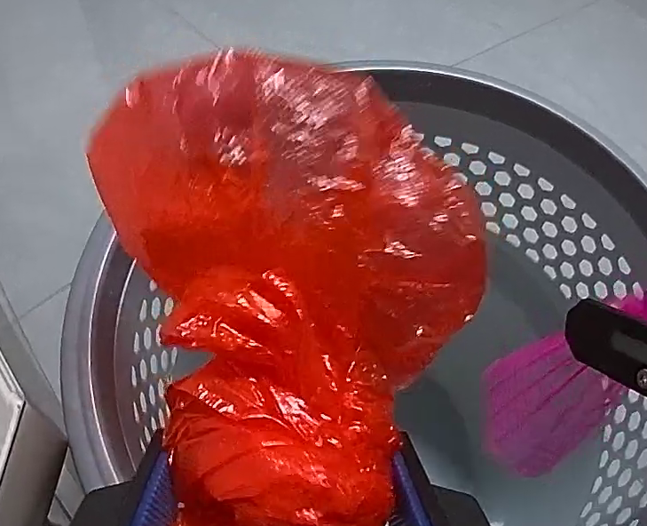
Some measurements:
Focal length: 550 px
**How far does the point at <311, 279> lie from the point of view of this shot (meters)? A rough figure will do.**
0.11

**Give me the depth of the point at <300, 12>. I need it in meters. A rough figure will do.**
1.44

**how far is it the point at <579, 19> to the point at <43, 24>
I need it in meters. A rough figure will do.**
1.73

**depth of the point at <43, 24>
I need it in meters. A rough figure will do.**
1.43

**How far off is the point at <524, 341> from whoever took this picture (meters)? A rough figure will do.**
0.33

**distance camera the point at <578, 120>
I need it in meters. A rough figure will do.**
0.24

**camera to the point at <376, 274> distance pls
I need it in meters. A rough figure will do.**
0.11

